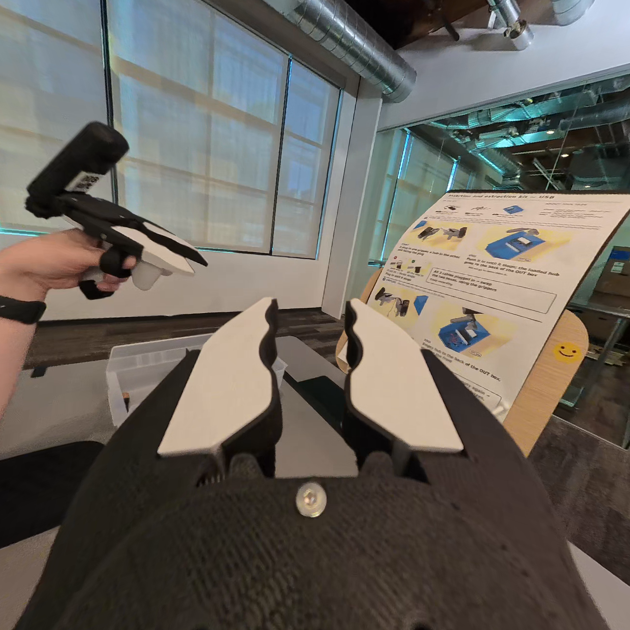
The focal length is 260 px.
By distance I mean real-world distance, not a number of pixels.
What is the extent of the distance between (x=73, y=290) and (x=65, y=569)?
3.007m

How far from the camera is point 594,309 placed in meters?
2.076

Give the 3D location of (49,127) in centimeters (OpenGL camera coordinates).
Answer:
(-194.3, 136.8, -193.1)

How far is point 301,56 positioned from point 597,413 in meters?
4.414

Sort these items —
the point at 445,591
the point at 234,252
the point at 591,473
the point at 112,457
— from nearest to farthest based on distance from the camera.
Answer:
the point at 445,591, the point at 112,457, the point at 591,473, the point at 234,252

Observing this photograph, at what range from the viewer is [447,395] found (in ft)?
0.250

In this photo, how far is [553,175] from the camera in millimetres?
4954

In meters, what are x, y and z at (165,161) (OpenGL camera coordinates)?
(-1.360, 1.396, -2.405)

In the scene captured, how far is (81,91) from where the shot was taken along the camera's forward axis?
6.472 feet

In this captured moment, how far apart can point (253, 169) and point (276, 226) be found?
65.9 cm

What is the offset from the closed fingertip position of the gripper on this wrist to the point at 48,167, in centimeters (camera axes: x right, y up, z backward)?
(-27.2, 14.5, -12.6)

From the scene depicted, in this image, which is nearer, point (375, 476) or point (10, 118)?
point (375, 476)

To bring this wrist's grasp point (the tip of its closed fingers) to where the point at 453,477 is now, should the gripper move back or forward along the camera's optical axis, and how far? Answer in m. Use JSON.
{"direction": "back", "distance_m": 0.088}

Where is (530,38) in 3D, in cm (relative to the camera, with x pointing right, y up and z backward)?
(162.8, 209.4, -200.0)

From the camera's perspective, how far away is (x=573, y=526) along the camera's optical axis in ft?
4.014

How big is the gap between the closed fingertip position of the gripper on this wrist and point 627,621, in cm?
55.5

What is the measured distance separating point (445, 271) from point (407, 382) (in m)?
0.421

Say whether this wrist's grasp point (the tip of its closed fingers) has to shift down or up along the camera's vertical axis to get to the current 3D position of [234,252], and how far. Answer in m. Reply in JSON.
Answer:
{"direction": "up", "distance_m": 0.702}

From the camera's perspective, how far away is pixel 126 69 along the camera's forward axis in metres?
2.074

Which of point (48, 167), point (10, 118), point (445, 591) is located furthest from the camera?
point (10, 118)

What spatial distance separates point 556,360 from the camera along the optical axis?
0.318m

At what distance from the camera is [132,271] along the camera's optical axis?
0.309 metres

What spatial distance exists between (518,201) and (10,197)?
3022mm

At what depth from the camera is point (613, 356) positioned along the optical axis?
12.739 ft

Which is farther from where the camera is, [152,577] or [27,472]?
[27,472]

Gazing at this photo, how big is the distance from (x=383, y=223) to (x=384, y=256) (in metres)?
0.551
